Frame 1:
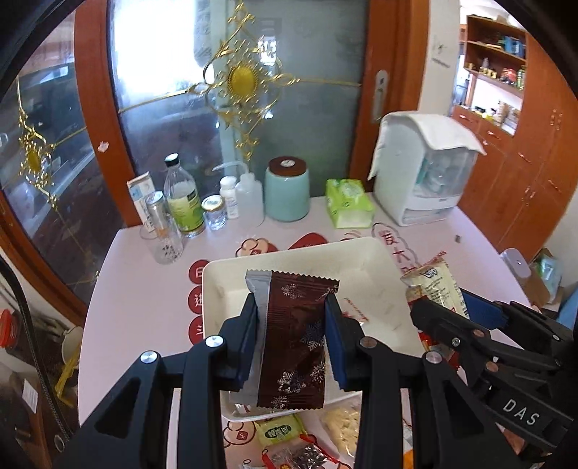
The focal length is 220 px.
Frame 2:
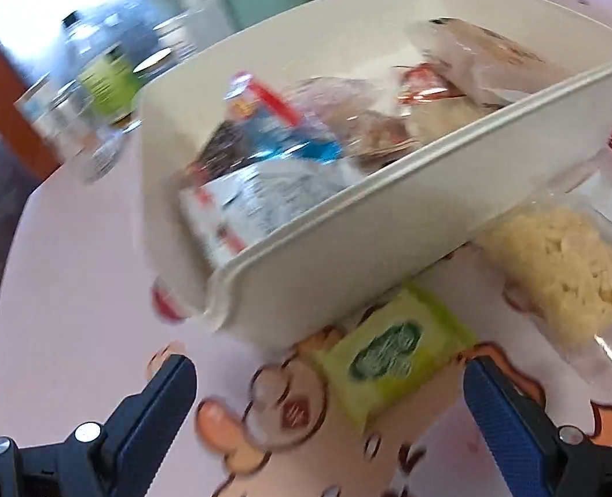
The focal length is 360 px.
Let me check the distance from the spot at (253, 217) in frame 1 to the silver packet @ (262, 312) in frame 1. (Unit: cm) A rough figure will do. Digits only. 44
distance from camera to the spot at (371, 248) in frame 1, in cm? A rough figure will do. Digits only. 40
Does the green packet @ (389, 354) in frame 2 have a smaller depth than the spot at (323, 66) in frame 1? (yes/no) yes
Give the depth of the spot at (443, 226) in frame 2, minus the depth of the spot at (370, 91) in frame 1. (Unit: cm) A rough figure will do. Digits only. -29
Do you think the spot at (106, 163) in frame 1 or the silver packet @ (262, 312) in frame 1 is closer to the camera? silver packet @ (262, 312) in frame 1
